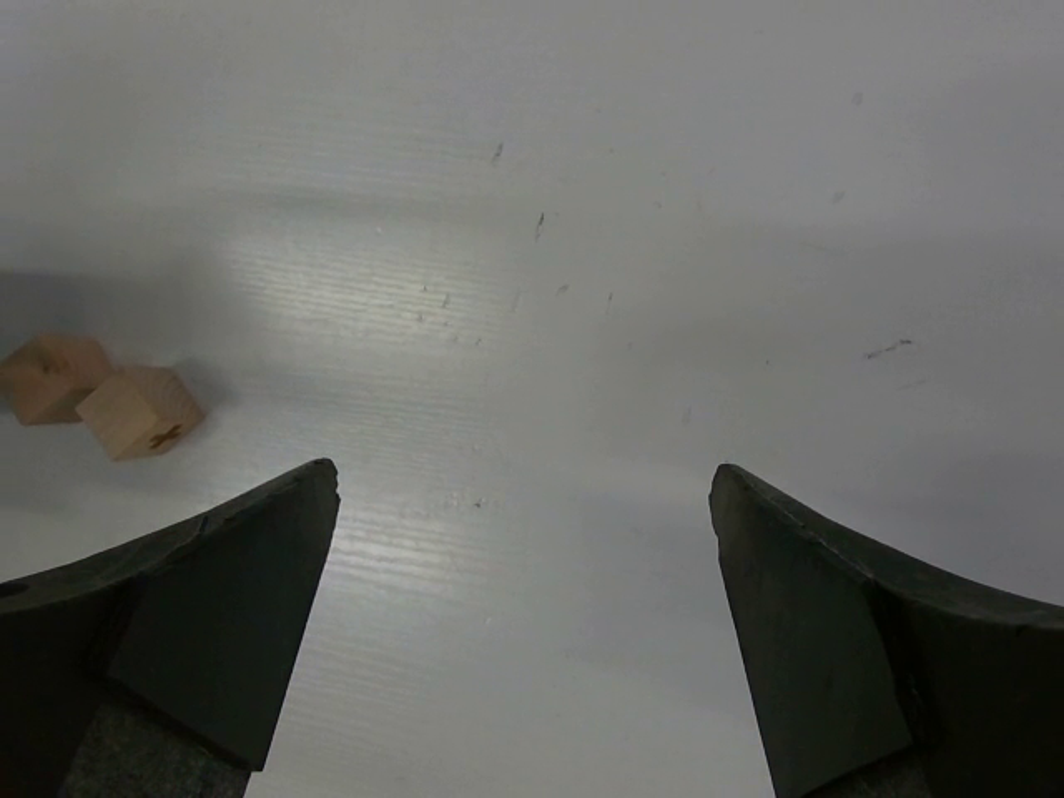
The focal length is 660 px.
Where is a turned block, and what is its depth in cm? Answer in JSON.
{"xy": [57, 369], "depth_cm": 27.7}
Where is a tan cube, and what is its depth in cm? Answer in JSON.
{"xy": [142, 411], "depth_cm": 27.1}
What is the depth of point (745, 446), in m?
0.266
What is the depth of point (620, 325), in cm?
27.2
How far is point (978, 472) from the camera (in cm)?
25.4
